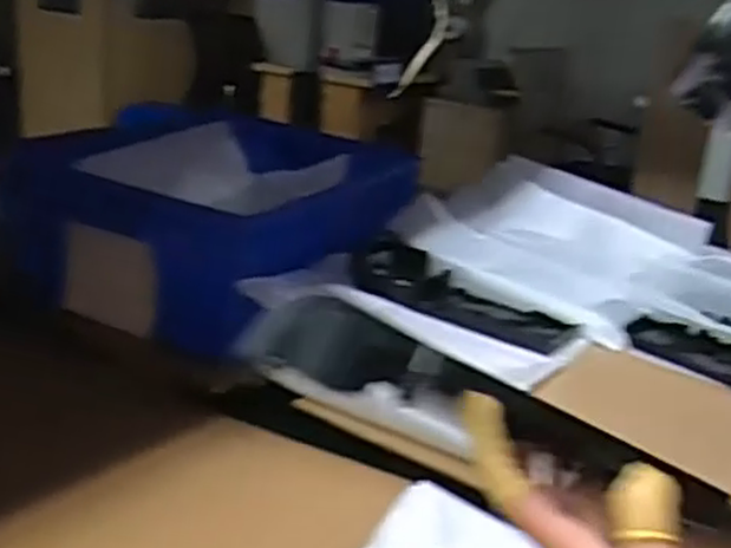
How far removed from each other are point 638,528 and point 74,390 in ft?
2.13

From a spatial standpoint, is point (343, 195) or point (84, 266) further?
point (343, 195)

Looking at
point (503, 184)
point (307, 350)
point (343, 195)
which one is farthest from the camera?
point (503, 184)

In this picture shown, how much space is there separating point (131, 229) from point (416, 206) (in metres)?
0.30

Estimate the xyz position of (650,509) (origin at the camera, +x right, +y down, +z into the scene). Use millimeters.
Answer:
(106, 87, 329)

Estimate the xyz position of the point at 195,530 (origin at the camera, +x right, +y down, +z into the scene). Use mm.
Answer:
(-111, 168, 589)

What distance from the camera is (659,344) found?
32.19 inches

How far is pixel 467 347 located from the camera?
72.8cm

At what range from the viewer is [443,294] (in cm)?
83.8

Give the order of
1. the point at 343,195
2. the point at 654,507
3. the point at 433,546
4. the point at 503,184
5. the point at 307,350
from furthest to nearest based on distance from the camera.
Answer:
the point at 503,184
the point at 343,195
the point at 433,546
the point at 307,350
the point at 654,507

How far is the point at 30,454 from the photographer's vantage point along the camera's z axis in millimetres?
834

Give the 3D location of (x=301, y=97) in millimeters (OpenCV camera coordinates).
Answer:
(-135, -374, 1905)

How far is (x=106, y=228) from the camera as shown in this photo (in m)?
0.82

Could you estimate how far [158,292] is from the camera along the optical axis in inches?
31.91

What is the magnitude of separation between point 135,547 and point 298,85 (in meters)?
1.44

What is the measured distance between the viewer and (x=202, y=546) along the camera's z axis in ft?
1.90

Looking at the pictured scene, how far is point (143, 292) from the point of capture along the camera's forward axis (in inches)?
32.14

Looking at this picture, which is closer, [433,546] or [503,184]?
[433,546]

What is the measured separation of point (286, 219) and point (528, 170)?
1.238 feet

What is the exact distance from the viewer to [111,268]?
825 millimetres

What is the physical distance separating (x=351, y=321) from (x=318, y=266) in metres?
0.49

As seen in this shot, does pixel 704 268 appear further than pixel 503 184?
No

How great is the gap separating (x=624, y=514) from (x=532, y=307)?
1.733ft
